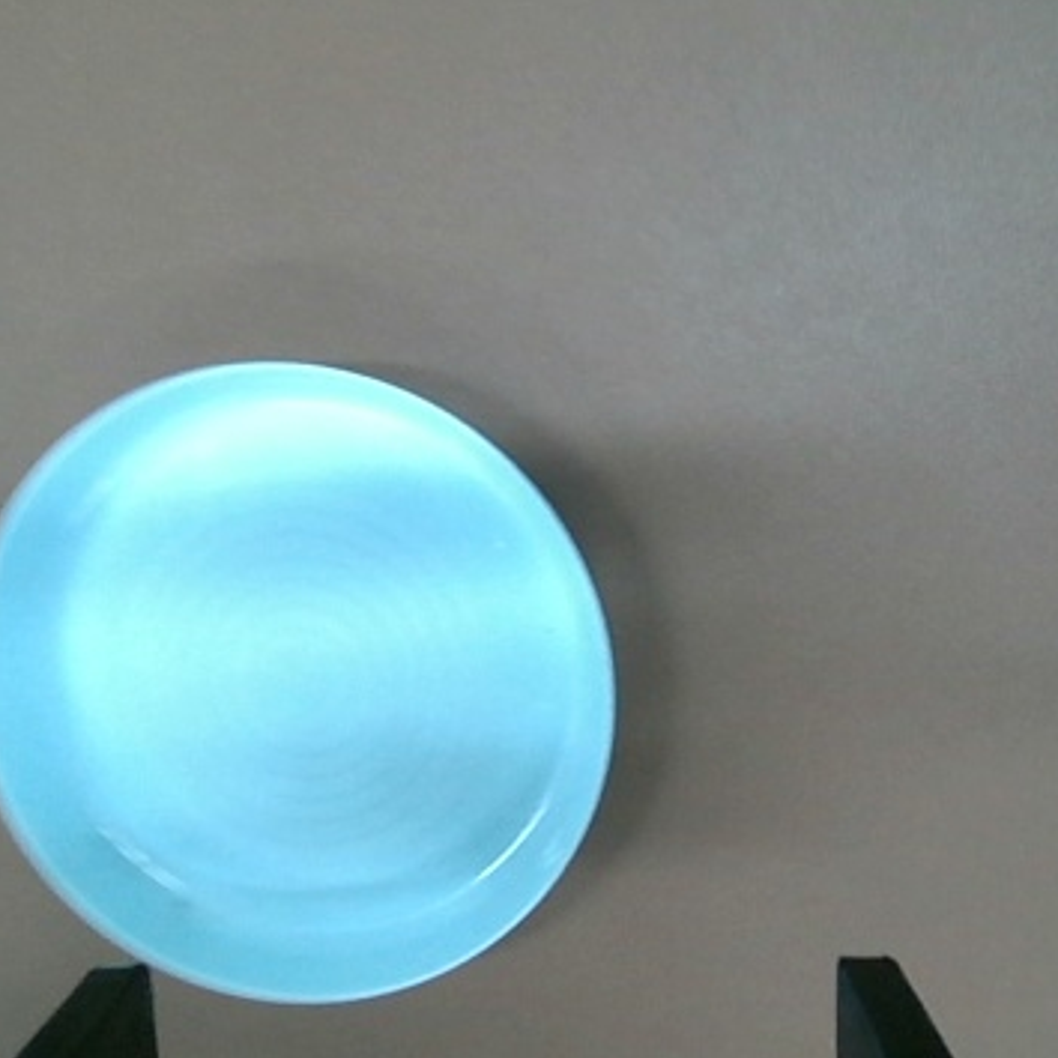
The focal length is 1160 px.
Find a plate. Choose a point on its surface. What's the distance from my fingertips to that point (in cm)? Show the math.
Where the fingertips would meet: pixel (496, 981), depth ~ 16.4 cm
Plate: pixel (297, 697), depth ~ 35.1 cm
Ahead = object depth - fingertip depth = 35.1 - 16.4 = 18.7 cm
Right of the fingertips ~ -7.3 cm
Down from the fingertips ~ -1.8 cm
Total distance = sqrt(ahead**2 + right**2 + down**2) = sqrt(18.7**2 + (-7.3)**2 + (-1.8)**2) = 20.2 cm
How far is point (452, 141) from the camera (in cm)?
32.0
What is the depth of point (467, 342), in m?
0.329
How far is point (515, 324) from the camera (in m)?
0.327
